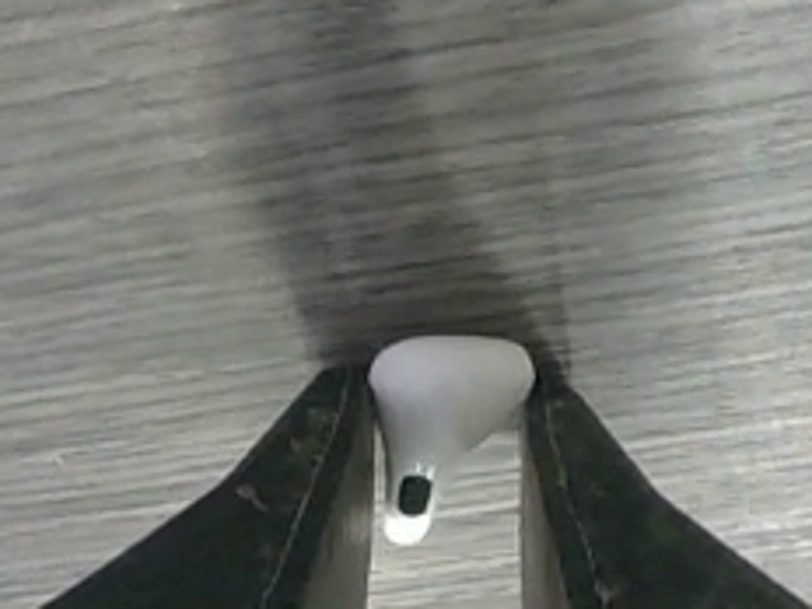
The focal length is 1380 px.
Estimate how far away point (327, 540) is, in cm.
11.8
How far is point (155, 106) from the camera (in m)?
0.124
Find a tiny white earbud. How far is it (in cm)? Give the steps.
Location: (446, 390)
Edges: (372, 381), (467, 453)
Size in the image = √((467 − 372)² + (453 − 381)²) = 119 px
Actual size ≈ 1.3 cm
Depth = focal length × actual size ÷ size in the image = 1380 × 1.3 ÷ 119 = 15.1 cm
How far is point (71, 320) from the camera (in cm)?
14.1
